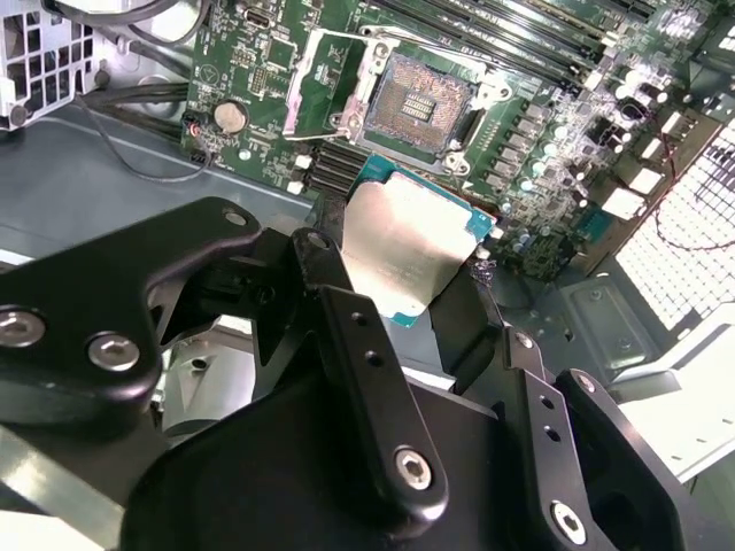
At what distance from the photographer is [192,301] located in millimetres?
101

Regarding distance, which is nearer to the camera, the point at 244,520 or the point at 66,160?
the point at 244,520

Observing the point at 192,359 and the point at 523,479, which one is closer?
the point at 523,479

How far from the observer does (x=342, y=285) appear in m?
0.099

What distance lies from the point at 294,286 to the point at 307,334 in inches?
0.63

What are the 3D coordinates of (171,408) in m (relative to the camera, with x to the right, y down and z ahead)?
(-0.173, 0.120, 0.402)

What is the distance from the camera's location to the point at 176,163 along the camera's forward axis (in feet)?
1.017

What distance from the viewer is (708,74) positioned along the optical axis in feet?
0.877

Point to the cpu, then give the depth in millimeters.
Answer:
[408,235], 141 millimeters

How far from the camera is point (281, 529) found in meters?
0.057

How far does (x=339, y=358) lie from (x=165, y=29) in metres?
0.295

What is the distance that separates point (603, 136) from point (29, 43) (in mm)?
333

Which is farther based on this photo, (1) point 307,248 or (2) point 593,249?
(2) point 593,249

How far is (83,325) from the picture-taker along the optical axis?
0.064 m

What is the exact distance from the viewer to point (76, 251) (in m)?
0.075

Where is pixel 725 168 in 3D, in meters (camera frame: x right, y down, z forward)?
(0.208, -0.061, 0.260)

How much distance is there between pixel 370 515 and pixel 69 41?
0.310 m

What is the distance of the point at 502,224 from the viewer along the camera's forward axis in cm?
32.5
